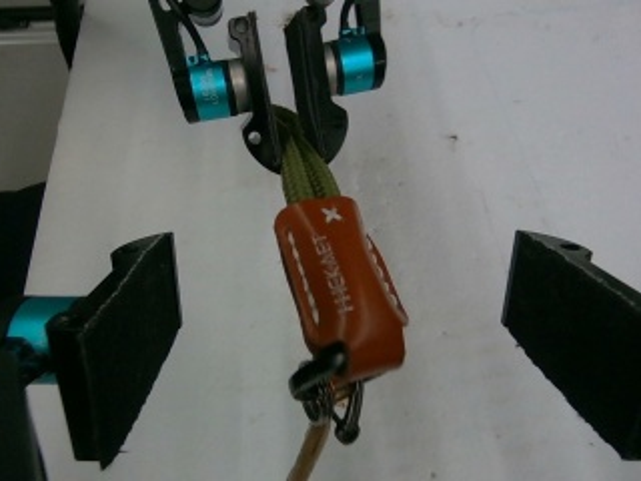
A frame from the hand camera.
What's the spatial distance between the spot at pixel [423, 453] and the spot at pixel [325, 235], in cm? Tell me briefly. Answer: From the spot at pixel [423, 453] to the spot at pixel [325, 235] it is 15.0 centimeters.
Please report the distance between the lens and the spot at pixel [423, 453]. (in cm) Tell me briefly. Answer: The camera is separated from the spot at pixel [423, 453] by 19.8 centimeters.
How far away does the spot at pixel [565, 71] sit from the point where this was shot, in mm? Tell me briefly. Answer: The distance from the camera to the spot at pixel [565, 71] is 316 millimeters.
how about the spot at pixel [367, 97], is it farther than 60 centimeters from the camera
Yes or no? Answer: no
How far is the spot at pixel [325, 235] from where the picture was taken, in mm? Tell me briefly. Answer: The range from the camera to the spot at pixel [325, 235] is 92 millimeters.
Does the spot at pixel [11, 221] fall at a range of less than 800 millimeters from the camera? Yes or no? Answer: yes
